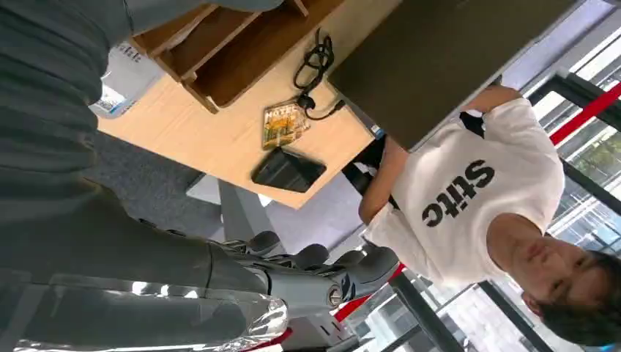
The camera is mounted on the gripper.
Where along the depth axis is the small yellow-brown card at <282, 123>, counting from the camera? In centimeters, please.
Approximately 49.3 cm
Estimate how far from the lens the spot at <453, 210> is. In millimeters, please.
Approximately 792 mm
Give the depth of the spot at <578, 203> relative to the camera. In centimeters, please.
Approximately 265.7 cm
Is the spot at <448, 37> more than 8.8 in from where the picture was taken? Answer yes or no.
Yes
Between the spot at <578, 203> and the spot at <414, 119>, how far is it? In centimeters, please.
Approximately 322.2 cm
